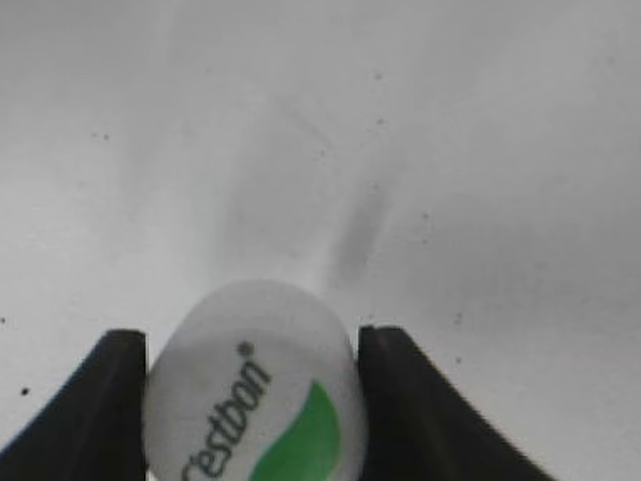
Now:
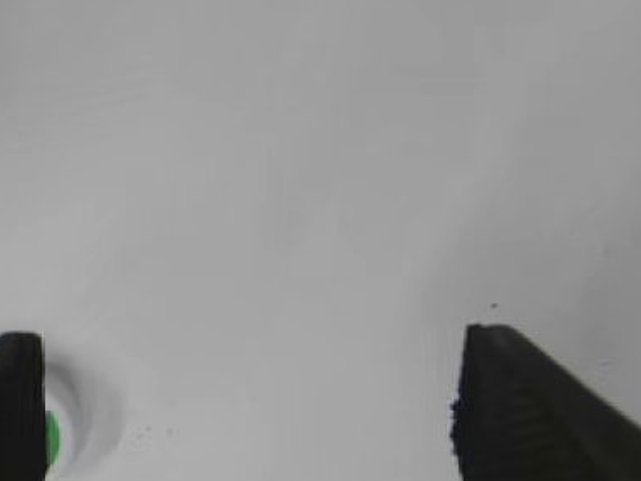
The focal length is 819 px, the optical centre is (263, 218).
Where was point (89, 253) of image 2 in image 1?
[309, 103]
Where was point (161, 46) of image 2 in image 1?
out of view
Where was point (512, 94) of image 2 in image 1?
out of view
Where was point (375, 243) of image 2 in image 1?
out of view
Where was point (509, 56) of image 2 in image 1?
out of view
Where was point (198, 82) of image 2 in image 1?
out of view
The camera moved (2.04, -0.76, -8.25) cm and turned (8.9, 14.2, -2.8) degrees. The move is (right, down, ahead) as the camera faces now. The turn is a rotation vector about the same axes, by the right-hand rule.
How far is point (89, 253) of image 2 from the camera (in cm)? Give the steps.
Same point in image 1: (309, 103)
Lens distortion: small
With the camera's turn undone = (309, 103) rotated by (-8.9, -14.2, 2.8) degrees = (107, 228)
Parallax in y = 228 - 253 = -25 px
Pixels from centre = 228 - 218 = 10 px
Depth = (focal length * move down - pixels from centre * move ahead) / parallax = (819 * (-0.76) - 10 * (-8.25)) / (-25) = (-622.44 - (-82.5)) / (-25) = -539.94 / (-25) = 21.6 cm
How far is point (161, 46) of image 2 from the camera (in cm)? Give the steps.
Same point in image 1: out of view, so can't triangulate
Depth ~ 21.2 cm
